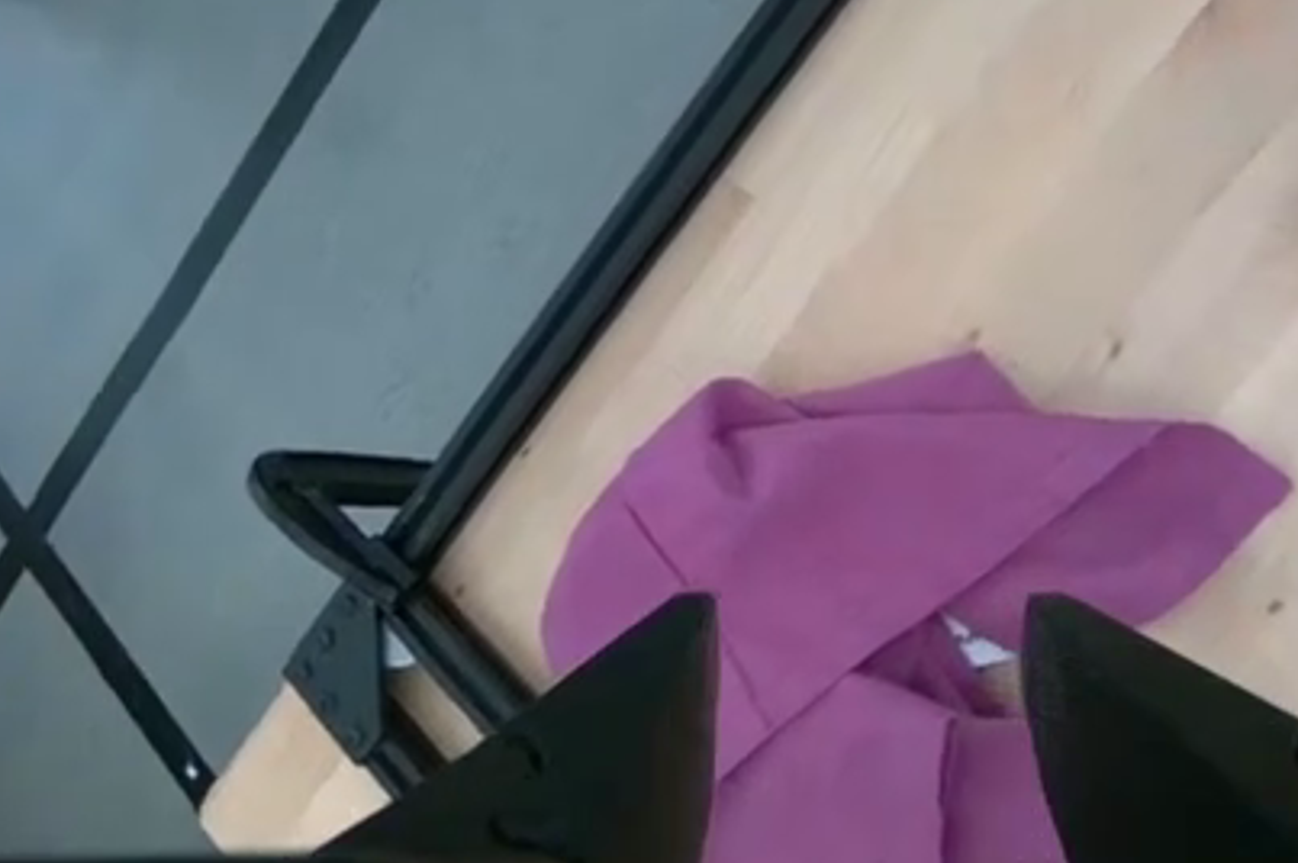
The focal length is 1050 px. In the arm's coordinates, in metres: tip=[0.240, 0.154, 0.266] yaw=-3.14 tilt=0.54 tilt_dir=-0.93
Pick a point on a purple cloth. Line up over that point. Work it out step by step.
Purple cloth: pixel (871, 507)
Where the gripper would land: (1074, 575)
Error right in the picture ≈ -0.066 m
Error up in the picture ≈ 0.024 m
Picture right, in the arm's axes = (cos(yaw), sin(yaw)) = (cos(-3.14), sin(-3.14)) = (-1.000, -0.002)
Picture up, in the arm's axes = (-sin(yaw), cos(yaw)) = (0.002, -1.000)
Move = error right × picture right + error up × picture up = -0.066 × (-1.000, -0.002) + 0.024 × (0.002, -1.000) = (0.066, -0.024) m
Target = tip + move = (0.240, 0.154) + (0.066, -0.024) = (0.306, 0.130) m
Length of the move = √(0.066² + (-0.024)²) = 0.070 m
Lined up before the move (within 0.02 m)? 0.070 ≥ 0.02, so no
